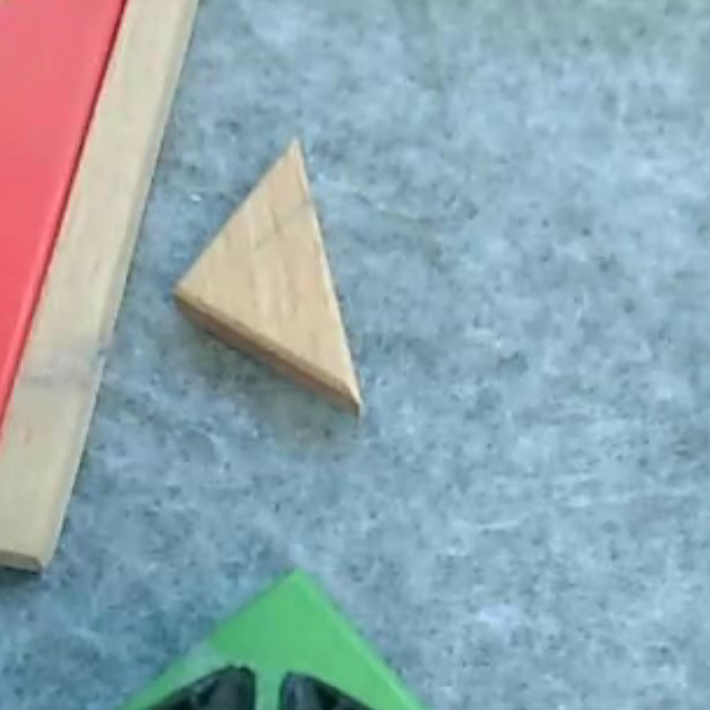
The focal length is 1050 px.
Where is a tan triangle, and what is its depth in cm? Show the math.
Position in the image: (260, 290)
Endpoints: (186, 311), (329, 276)
Size in pixels = √((329 - 186)² + (311 - 276)²) = 147 px
True size ≈ 2.3 cm
Distance from the camera = focal length · true size / size in pixels = 1050 · 2.3 / 147 = 16.4 cm
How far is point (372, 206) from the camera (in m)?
0.18
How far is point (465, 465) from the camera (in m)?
0.16
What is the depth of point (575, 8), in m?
0.19
